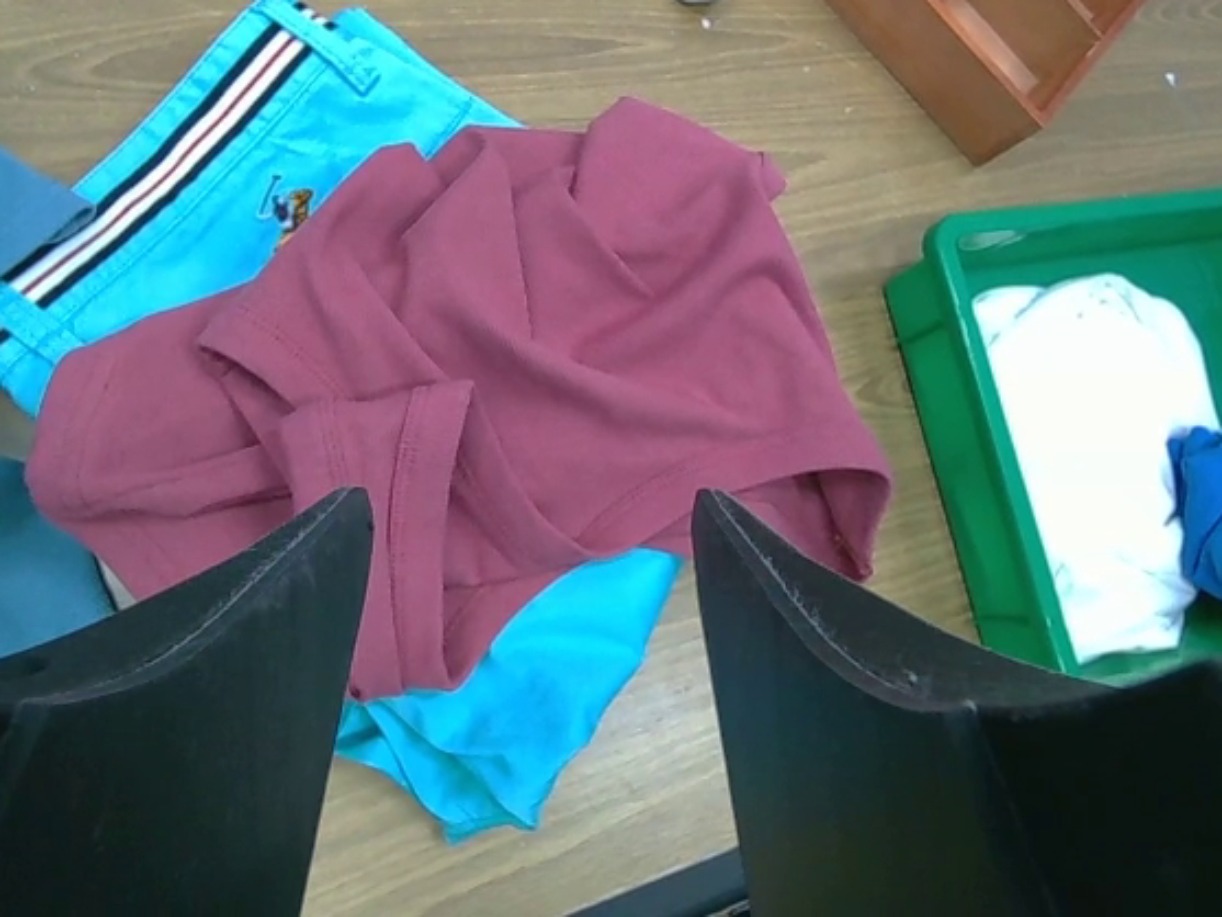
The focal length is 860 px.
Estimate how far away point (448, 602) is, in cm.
33.3
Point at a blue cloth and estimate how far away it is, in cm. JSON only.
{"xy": [1216, 466], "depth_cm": 47.3}
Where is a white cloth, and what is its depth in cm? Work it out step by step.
Pixel: (1095, 358)
Edges: (1072, 280), (1178, 640)
Span in pixels = sqrt((1178 - 1072)^2 + (640 - 280)^2) = 375 px
Physical span: about 20.4 cm
Distance = focal length * physical span / span in pixels = 860 * 20.4 / 375 = 46.8 cm
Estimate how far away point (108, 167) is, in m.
0.328
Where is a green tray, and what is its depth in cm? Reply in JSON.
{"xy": [1183, 246], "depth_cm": 55.2}
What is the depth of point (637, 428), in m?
0.344
